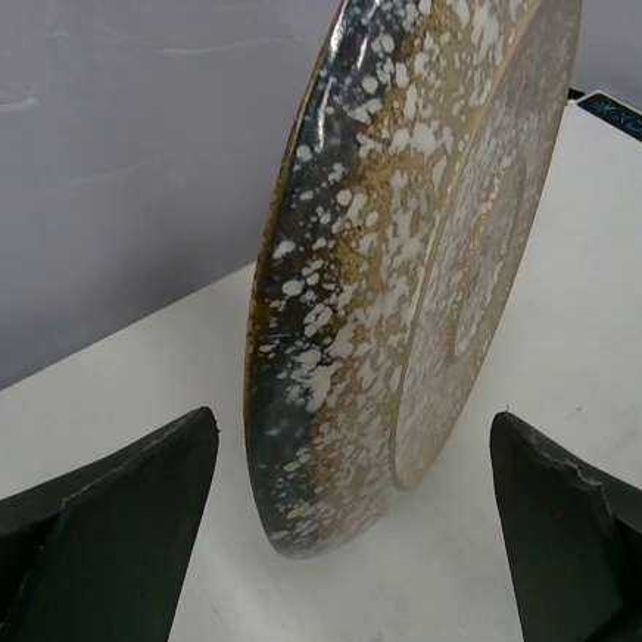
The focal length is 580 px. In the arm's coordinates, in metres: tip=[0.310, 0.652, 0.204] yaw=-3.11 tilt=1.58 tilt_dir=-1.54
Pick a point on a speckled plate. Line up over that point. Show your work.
Speckled plate: pixel (426, 128)
Spot straight below the gripper: (351, 426)
Offset right in the picture ≈ 0.018 m
Offset up in the picture ≈ 0.023 m
Picture right, in the arm's axes = (cos(yaw), sin(yaw)) = (cos(-3.11), sin(-3.11)) = (-1.000, -0.032)
Picture up, in the arm's axes = (-sin(yaw), cos(yaw)) = (0.032, -1.000)
Move = offset right · picture right + offset up · picture up = 0.018 · (-1.000, -0.032) + 0.023 · (0.032, -1.000) = (-0.017, -0.024) m
New position = tip + move = (0.310, 0.652) + (-0.017, -0.024) = (0.293, 0.628) m
Distance to move = √((-0.017)² + (-0.024)²) = 0.029 m
Lined up already (within 0.02 m)? 0.029 ≥ 0.02, so no
